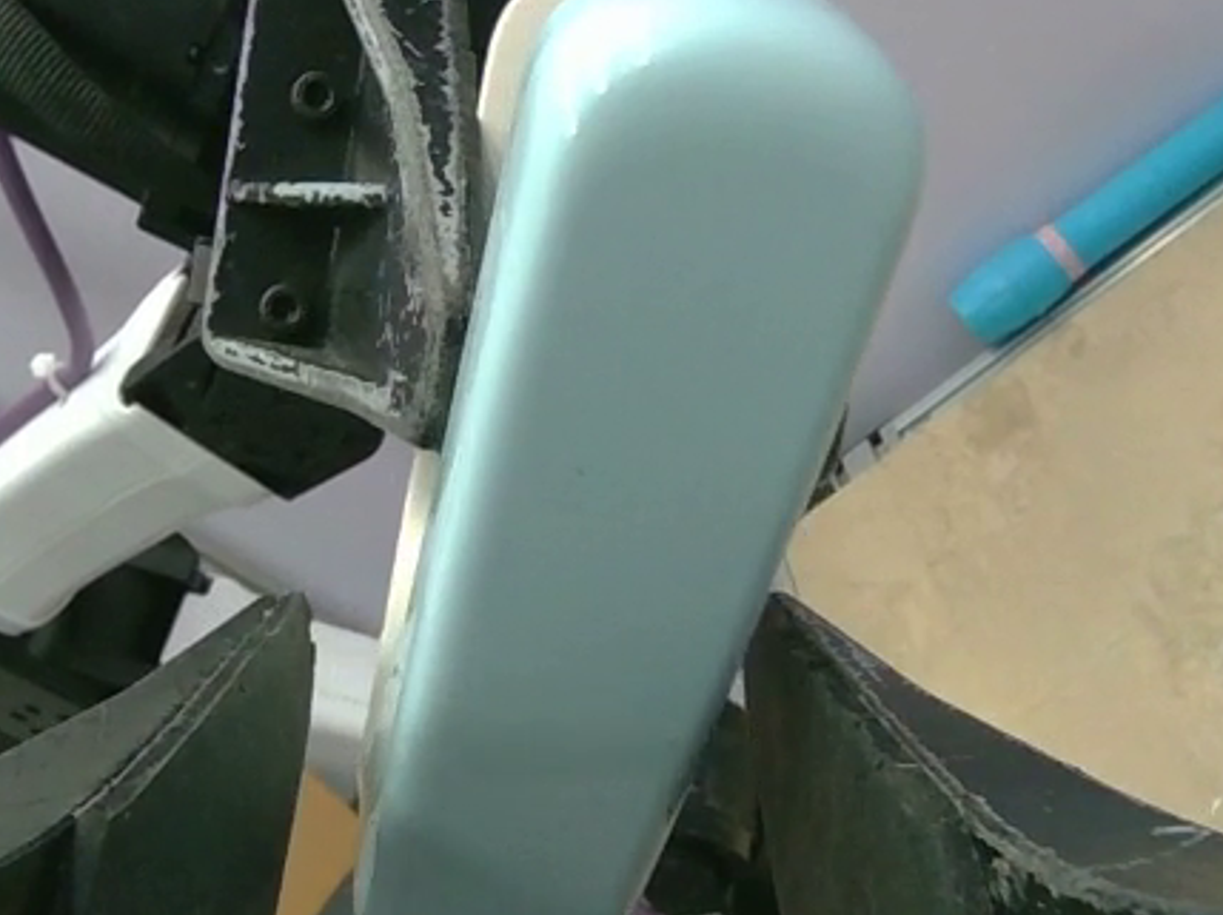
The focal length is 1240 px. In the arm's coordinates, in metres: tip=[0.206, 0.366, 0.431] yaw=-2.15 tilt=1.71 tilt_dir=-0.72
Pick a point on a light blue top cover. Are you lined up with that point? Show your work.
Light blue top cover: at (640, 420)
Going straight down, the gripper lands: below the image
Error right in the image ≈ 0.047 m
Error up in the image ≈ -0.029 m, after correcting for the viewing angle (in raw pixels, the point is above the landing spot)
Image right, in the arm's axes = (cos(yaw), sin(yaw)) = (cos(-2.15), sin(-2.15)) = (-0.547, -0.837)
Image up, in the arm's axes = (-sin(yaw), cos(yaw)) = (0.837, -0.547)
Move = error right × image right + error up × image up = 0.047 × (-0.547, -0.837) + (-0.029) × (0.837, -0.547) = (-0.050, -0.023) m
Target = tip + move = (0.206, 0.366) + (-0.050, -0.023) = (0.156, 0.343) m
Length of the move = √((-0.050)² + (-0.023)²) = 0.055 m
Lined up (within 0.02 m)? 0.055 ≥ 0.02, so no
